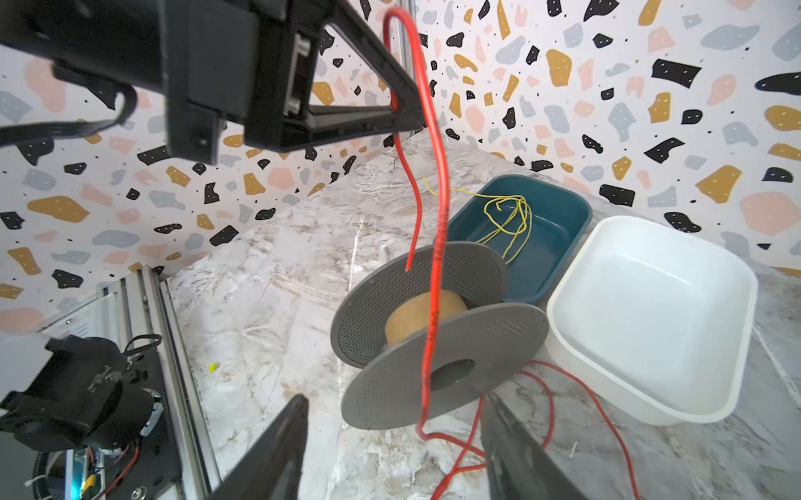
Check: the grey spool seen at <490, 339> lies to the left of the end effector?
a: Yes
b: No
Answer: b
Is the grey spool seen at <490, 339> beyond where the jaws end up after a 0.2 meters advance along their pointing direction?
a: Yes
b: No
Answer: b
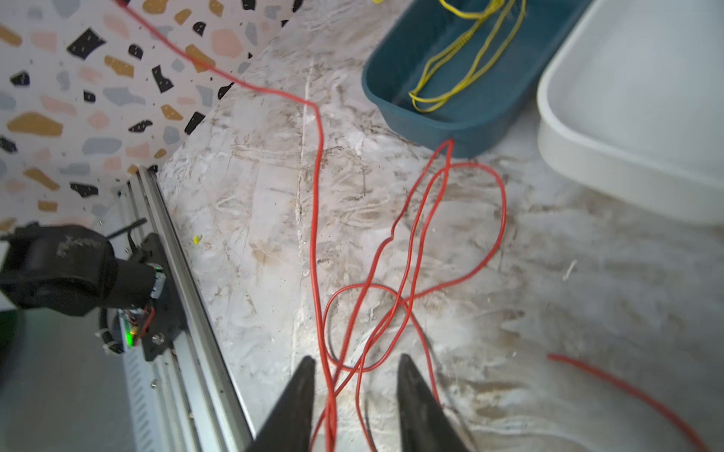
Check: the white tray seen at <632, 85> lies to the left of the end effector?
a: Yes
b: No
Answer: b
Is the white tray beyond where the jaws end up after a 0.078 meters advance along their pointing direction?
a: No
b: Yes
Answer: b
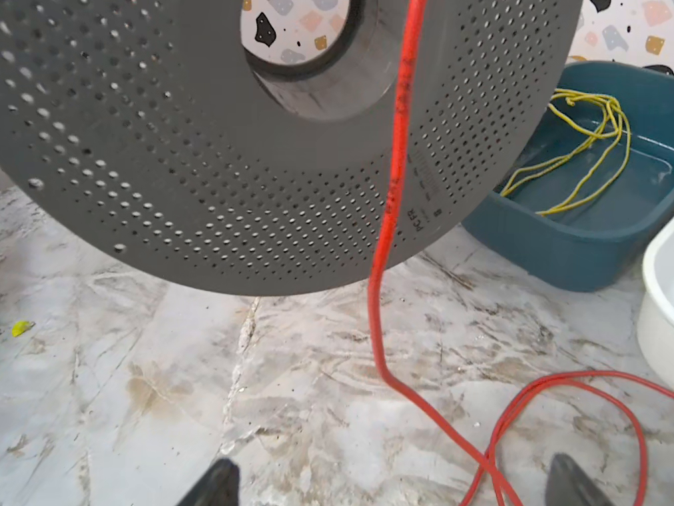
Check: the grey spool lies to the left of the end effector?
a: No
b: Yes
Answer: b
Is the blue bin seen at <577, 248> beyond where the jaws end up after a 0.4 meters advance along their pointing direction?
a: No
b: Yes
Answer: a
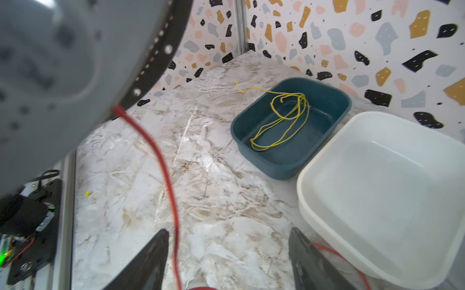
Check: the blue bin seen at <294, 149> lies to the left of the end effector?
a: No
b: Yes
Answer: a
Is the blue bin beyond where the jaws end up after a 0.5 meters advance along their pointing direction?
a: Yes
b: No
Answer: b
